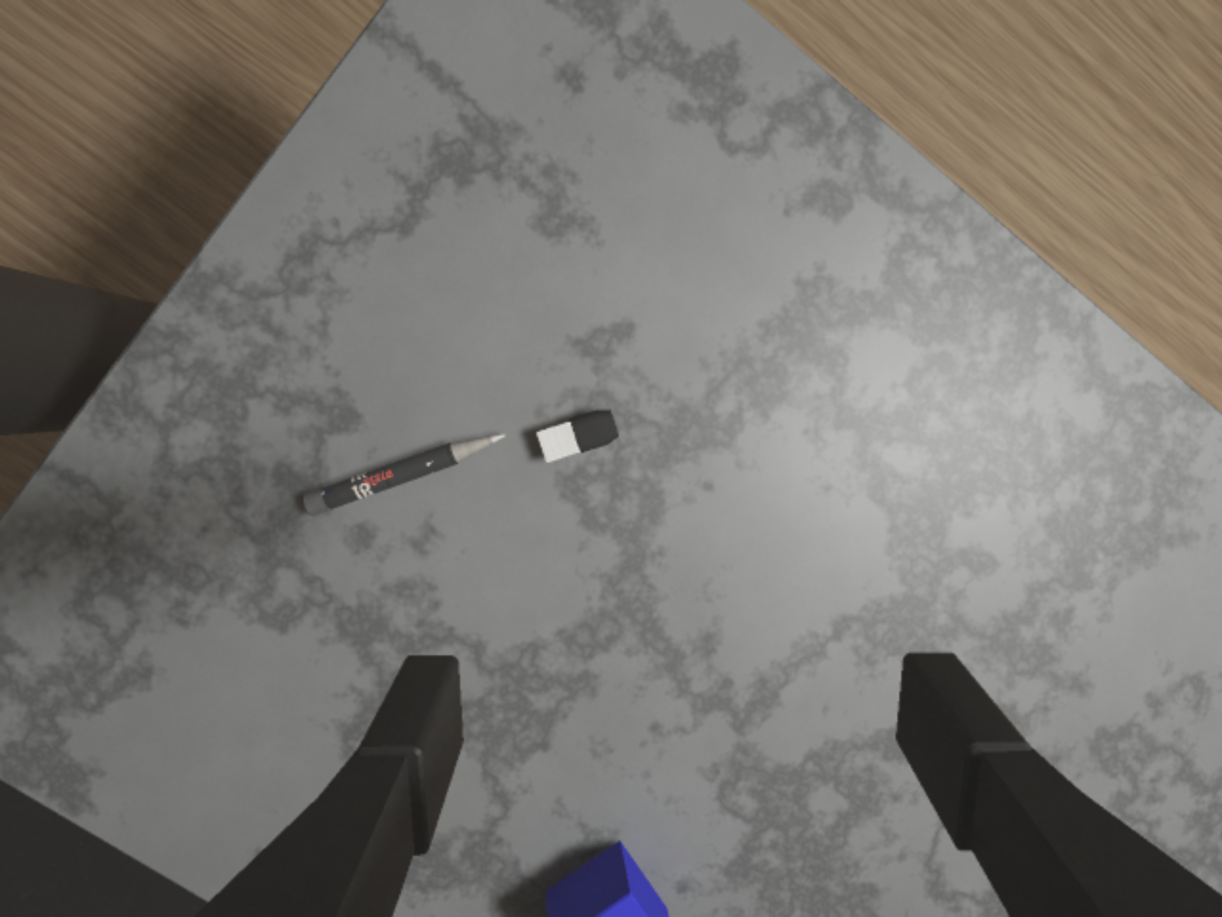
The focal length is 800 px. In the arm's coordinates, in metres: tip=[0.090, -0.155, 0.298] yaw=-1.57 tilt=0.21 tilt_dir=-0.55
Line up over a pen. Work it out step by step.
Pen: pixel (392, 474)
Spot straight below the gripper: (586, 503)
Offset right in the picture ≈ -0.089 m
Offset up in the picture ≈ 0.017 m
Picture right, in the arm's axes = (cos(yaw), sin(yaw)) = (cos(-1.57), sin(-1.57)) = (0.001, -1.000)
Picture up, in the arm's axes = (-sin(yaw), cos(yaw)) = (1.000, 0.001)
Move = offset right · picture right + offset up · picture up = -0.089 · (0.001, -1.000) + 0.017 · (1.000, 0.001) = (0.017, 0.089) m
New position = tip + move = (0.090, -0.155) + (0.017, 0.089) = (0.107, -0.066) m
Length of the move = √(0.017² + 0.089²) = 0.091 m
Lined up already (within 0.02 m)? 0.091 ≥ 0.02, so no
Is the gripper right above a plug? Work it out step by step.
Plug: pixel (579, 434)
Spot straight below the gripper: (586, 503)
Offset right in the picture ≈ -0.004 m
Offset up in the picture ≈ 0.035 m
Picture right, in the arm's axes = (cos(yaw), sin(yaw)) = (cos(-1.57), sin(-1.57)) = (0.001, -1.000)
Picture up, in the arm's axes = (-sin(yaw), cos(yaw)) = (1.000, 0.001)
Move = offset right · picture right + offset up · picture up = -0.004 · (0.001, -1.000) + 0.035 · (1.000, 0.001) = (0.035, 0.004) m
New position = tip + move = (0.090, -0.155) + (0.035, 0.004) = (0.125, -0.151) m
Length of the move = √(0.035² + 0.004²) = 0.035 m
Lined up (within 0.02 m)? 0.035 ≥ 0.02, so no
